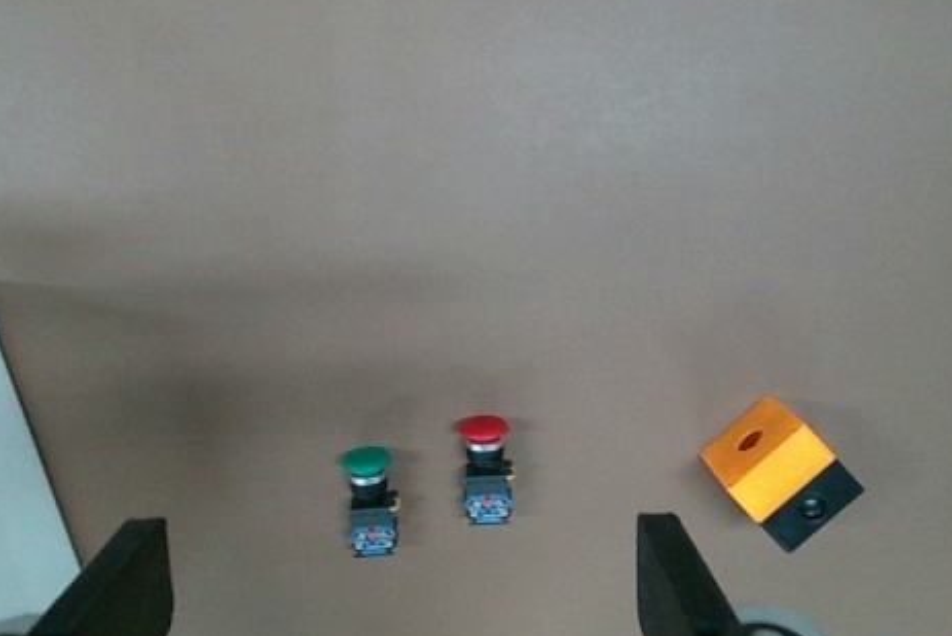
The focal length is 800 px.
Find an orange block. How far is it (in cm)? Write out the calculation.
Pixel: (767, 453)
Opposite edges: (728, 491), (805, 423)
Apparent span = √((805 - 728)² + (491 - 423)²) = 103 px
Actual span ≈ 7.1 cm
Depth = focal length × actual span / apparent span = 800 × 7.1 / 103 = 55.1 cm
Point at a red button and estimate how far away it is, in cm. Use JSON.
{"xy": [480, 431], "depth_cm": 60.8}
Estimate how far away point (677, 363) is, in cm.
62.3
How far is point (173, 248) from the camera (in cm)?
62.8
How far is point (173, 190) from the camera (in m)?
0.62
